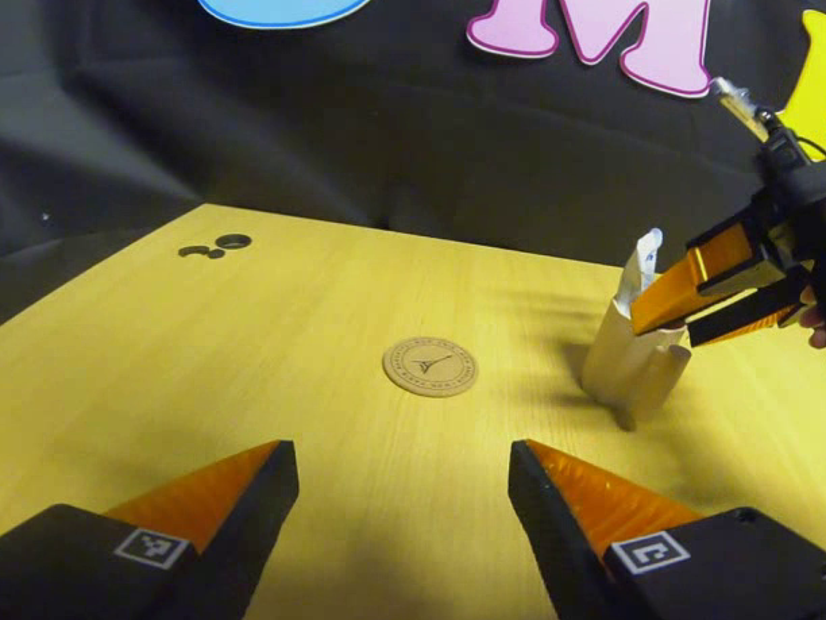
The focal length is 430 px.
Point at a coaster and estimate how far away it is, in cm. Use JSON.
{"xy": [429, 366], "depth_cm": 38.9}
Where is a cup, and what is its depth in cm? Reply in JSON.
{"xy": [626, 370], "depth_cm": 32.6}
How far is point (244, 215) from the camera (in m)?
0.671
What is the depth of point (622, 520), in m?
0.085
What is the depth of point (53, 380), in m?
0.261
